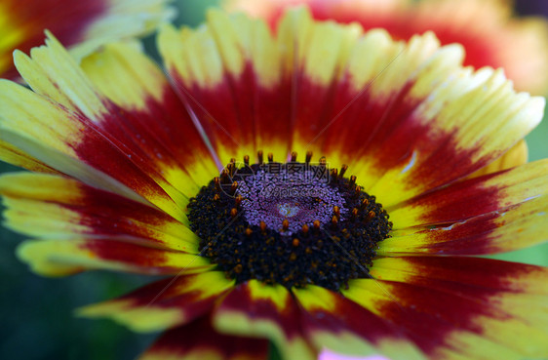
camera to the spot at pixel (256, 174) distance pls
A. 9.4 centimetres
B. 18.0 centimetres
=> A
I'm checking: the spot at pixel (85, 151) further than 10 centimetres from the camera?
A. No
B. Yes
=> A
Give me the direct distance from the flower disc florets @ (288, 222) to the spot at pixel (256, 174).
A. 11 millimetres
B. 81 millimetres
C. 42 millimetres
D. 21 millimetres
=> A
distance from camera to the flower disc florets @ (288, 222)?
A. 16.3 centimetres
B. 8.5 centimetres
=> B
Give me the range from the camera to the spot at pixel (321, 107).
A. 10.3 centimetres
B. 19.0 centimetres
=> A
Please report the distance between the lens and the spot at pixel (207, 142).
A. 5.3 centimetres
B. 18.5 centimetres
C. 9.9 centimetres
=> C
